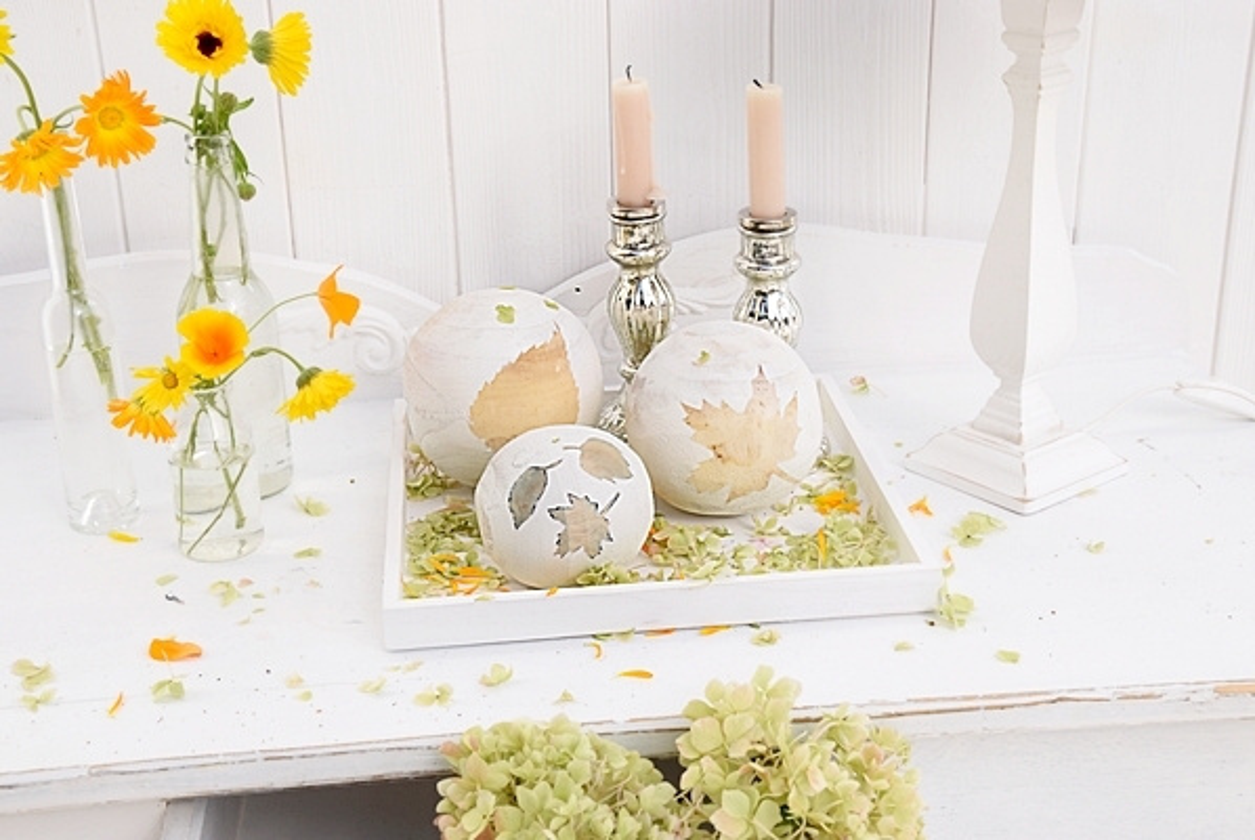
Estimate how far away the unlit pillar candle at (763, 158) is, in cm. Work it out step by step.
Edge pixels: (764, 83), (769, 219)
Real size: about 8.3 cm
Size in pixels = sqrt((769 - 764)^2 + (219 - 83)^2) = 136 px
Focal length: about 1810 px
Distance from the camera = focal length * real size / size in pixels = 1810 * 8.3 / 136 = 110.5 cm
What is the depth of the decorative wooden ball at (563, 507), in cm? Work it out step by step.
Edge pixels: (474, 504), (654, 504)
Real size: about 10.1 cm
Size in pixels = 654 - 474 = 180 px
Distance from the camera = focal length * real size / size in pixels = 1810 * 10.1 / 180 = 101.6 cm
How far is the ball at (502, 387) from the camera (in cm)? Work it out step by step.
Edge pixels: (402, 387), (602, 387)
Real size: about 12.3 cm
Size in pixels = 602 - 402 = 200 px
Distance from the camera = focal length * real size / size in pixels = 1810 * 12.3 / 200 = 111.3 cm
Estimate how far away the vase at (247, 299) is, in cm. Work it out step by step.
Edge pixels: (187, 138), (282, 490)
Real size: about 22.6 cm
Size in pixels = sqrt((282 - 187)^2 + (490 - 138)^2) = 365 px
Distance from the camera = focal length * real size / size in pixels = 1810 * 22.6 / 365 = 112.1 cm
